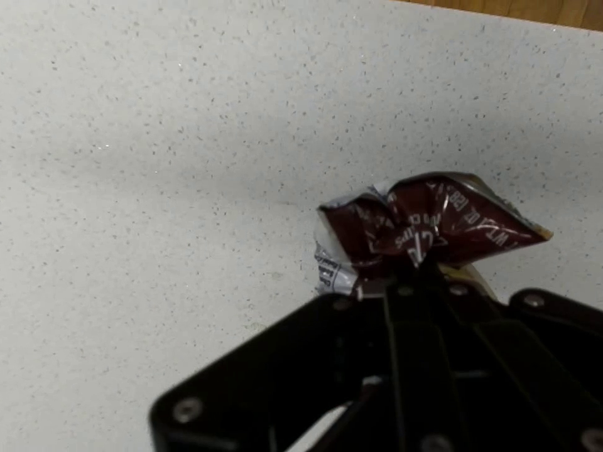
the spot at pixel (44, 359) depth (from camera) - 18 inches
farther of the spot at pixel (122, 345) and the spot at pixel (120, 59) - the spot at pixel (122, 345)
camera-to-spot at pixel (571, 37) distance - 12 inches
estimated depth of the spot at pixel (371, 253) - 6 inches
